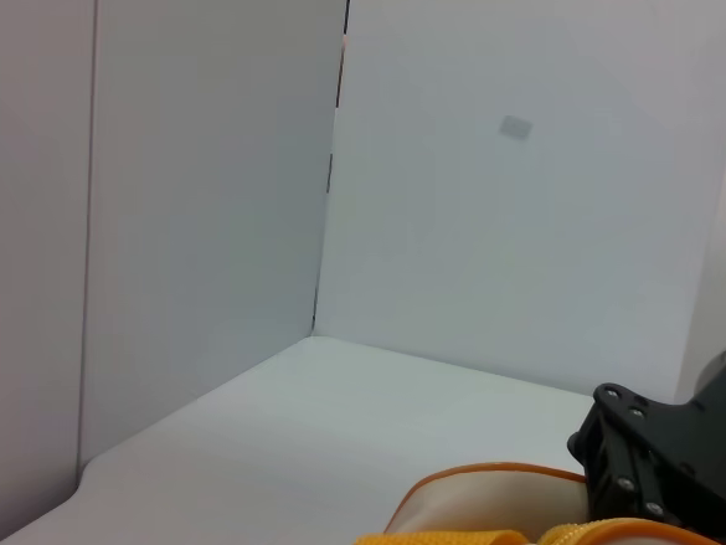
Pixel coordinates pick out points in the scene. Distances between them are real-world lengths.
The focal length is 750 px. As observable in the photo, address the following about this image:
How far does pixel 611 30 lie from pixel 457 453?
43.6 cm

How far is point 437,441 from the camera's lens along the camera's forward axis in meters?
0.629

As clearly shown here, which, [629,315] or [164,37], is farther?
[629,315]

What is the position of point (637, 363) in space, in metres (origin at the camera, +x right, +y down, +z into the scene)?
(0.278, 0.092, 0.779)

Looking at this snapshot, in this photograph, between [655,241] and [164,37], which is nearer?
[164,37]

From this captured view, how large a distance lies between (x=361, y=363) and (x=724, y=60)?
457 mm

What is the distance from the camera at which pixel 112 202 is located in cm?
50.2

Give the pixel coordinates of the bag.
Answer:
[493, 504]

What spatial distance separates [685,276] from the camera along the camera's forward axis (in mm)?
755

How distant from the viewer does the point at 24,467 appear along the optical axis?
463mm

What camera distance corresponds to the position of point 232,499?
1.645 feet

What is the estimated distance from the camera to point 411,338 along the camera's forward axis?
0.855 metres

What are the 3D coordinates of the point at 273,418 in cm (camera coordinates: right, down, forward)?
(-7.6, 12.4, 63.7)

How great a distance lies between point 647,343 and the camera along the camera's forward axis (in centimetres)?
77.4

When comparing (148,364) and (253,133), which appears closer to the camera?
(148,364)

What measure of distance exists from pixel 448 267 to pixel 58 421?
0.461 metres

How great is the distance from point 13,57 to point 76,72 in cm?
4.9

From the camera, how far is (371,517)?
1.644 feet
